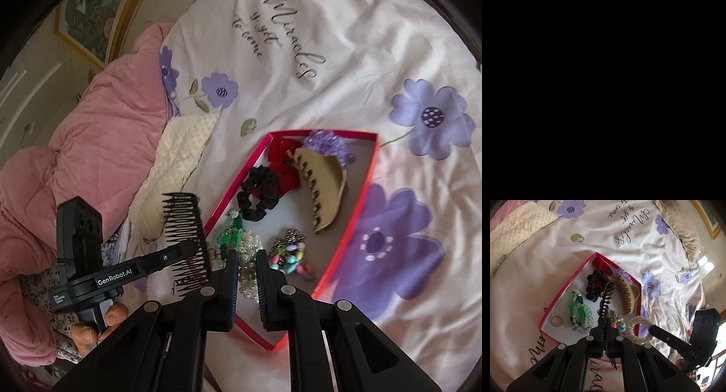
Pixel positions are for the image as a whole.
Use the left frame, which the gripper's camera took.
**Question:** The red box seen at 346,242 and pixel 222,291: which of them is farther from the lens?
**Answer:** The red box seen at 346,242.

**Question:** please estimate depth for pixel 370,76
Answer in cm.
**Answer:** 21.5cm.

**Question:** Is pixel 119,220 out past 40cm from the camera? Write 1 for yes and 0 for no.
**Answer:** 1

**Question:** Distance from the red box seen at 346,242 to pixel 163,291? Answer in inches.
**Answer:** 12.2in.

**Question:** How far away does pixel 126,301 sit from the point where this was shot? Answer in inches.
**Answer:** 13.1in.

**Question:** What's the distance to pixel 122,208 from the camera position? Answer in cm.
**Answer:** 52.4cm.

